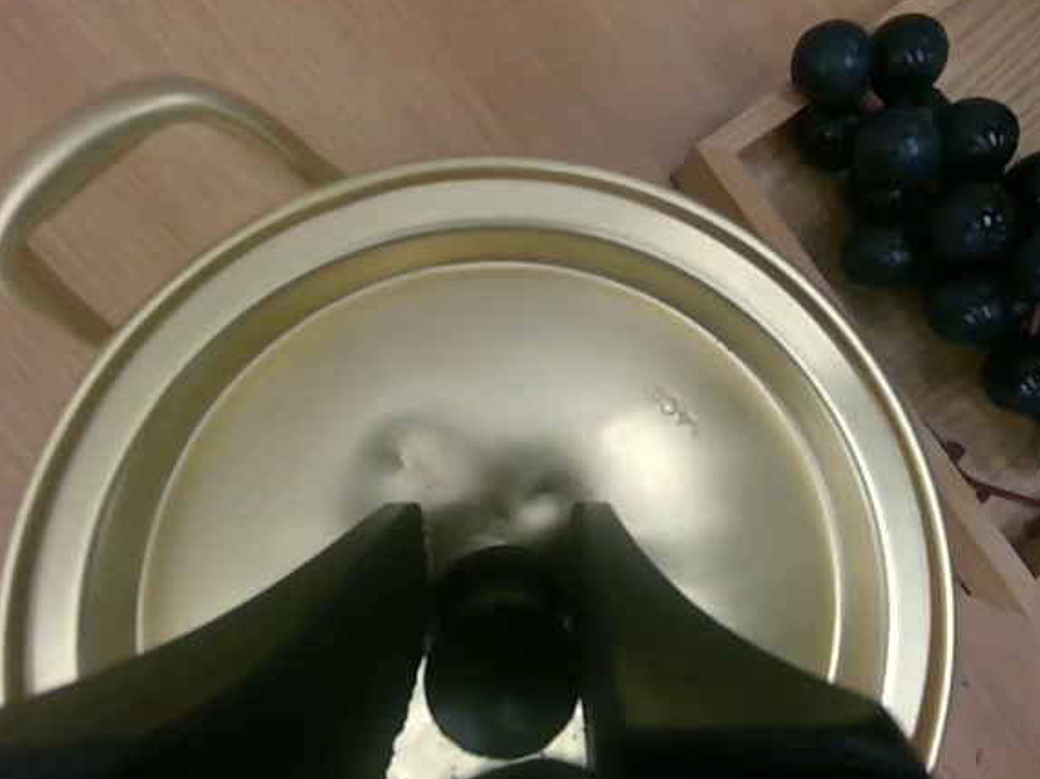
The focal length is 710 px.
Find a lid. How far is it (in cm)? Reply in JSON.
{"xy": [488, 342], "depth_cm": 13.6}
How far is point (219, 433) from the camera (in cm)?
13.1
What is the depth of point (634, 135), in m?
0.21
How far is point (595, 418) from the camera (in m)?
0.14
